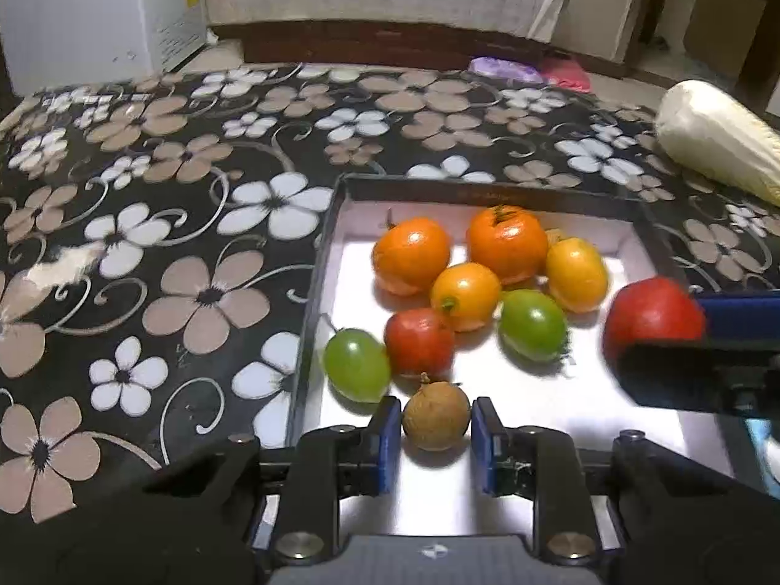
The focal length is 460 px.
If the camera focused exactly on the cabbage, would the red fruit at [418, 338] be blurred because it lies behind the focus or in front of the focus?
in front of the focus

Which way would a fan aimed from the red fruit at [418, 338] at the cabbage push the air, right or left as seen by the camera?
right

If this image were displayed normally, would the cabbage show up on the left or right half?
right

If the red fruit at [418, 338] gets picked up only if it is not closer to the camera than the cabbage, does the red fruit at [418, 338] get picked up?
no

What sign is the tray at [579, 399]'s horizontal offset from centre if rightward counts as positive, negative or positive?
positive

